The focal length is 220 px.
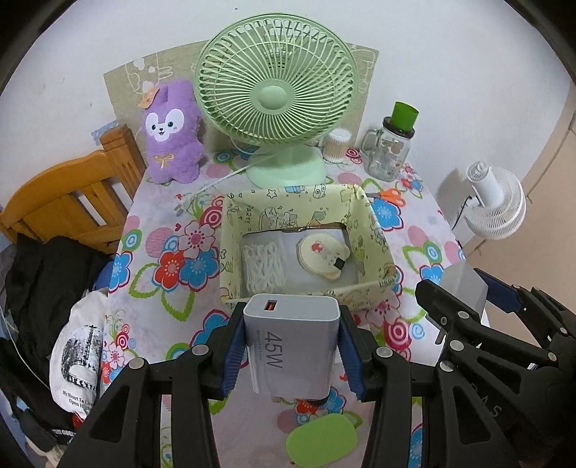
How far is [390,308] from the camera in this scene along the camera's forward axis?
313 millimetres

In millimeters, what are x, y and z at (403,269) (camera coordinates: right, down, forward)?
(197, 31, 351)

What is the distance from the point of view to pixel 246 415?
225mm

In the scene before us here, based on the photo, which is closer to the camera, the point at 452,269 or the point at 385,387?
the point at 385,387

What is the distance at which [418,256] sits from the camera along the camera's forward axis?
36.7 centimetres

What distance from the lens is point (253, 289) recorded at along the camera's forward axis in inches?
11.61

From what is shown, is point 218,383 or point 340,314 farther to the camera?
point 340,314

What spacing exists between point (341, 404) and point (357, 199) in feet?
0.950

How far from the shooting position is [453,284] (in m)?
0.120

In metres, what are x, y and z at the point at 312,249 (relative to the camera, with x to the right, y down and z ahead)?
(0.034, -0.003, 0.336)

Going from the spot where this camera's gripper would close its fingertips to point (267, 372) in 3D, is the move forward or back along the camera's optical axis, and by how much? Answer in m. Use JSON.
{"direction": "back", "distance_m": 0.025}

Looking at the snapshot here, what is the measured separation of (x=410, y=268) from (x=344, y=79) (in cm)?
32.0

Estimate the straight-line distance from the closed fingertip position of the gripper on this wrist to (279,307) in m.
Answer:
0.027

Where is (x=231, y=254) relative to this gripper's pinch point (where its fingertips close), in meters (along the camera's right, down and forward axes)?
(-0.068, -0.031, 0.118)

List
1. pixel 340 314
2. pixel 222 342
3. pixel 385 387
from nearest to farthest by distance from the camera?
pixel 385 387
pixel 222 342
pixel 340 314

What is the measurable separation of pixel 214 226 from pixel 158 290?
14.8 cm

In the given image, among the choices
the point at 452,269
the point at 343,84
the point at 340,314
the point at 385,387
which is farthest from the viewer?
the point at 343,84

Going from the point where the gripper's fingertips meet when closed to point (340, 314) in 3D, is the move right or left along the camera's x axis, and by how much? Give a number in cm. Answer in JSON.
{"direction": "right", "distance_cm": 2.5}

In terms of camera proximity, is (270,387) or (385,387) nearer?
(385,387)

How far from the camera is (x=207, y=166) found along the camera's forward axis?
18.08 inches

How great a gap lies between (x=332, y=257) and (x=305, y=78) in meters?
0.254

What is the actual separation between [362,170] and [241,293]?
400 mm

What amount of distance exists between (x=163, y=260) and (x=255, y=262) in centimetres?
16.8

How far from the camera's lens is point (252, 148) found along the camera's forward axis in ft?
1.616

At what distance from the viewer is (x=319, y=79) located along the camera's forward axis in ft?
0.646

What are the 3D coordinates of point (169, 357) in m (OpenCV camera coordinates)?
(-0.172, 0.151, 0.254)

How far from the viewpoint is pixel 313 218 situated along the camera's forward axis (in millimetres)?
340
